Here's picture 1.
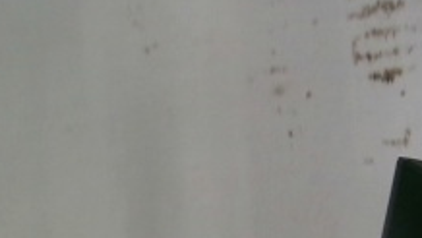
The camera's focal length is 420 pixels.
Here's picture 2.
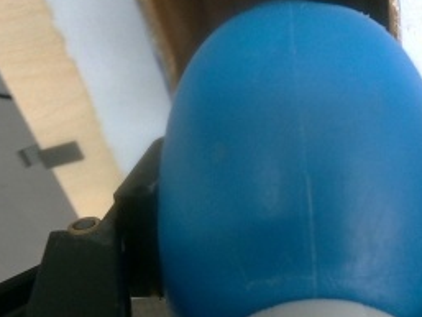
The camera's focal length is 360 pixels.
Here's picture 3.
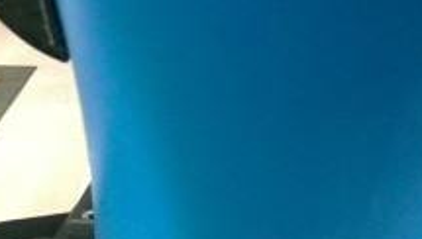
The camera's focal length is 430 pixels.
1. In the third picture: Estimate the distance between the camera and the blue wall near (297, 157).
approx. 4.6cm
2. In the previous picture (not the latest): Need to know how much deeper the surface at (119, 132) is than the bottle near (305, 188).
approx. 27.8cm
